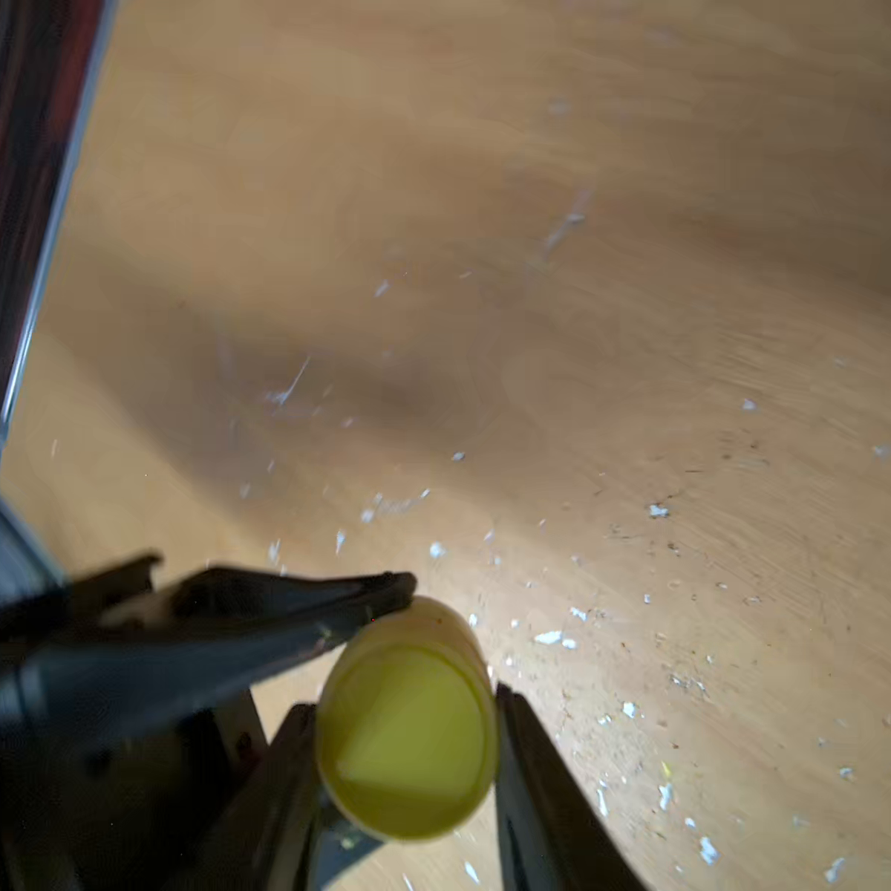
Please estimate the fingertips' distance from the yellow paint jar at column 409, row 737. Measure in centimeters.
1.2
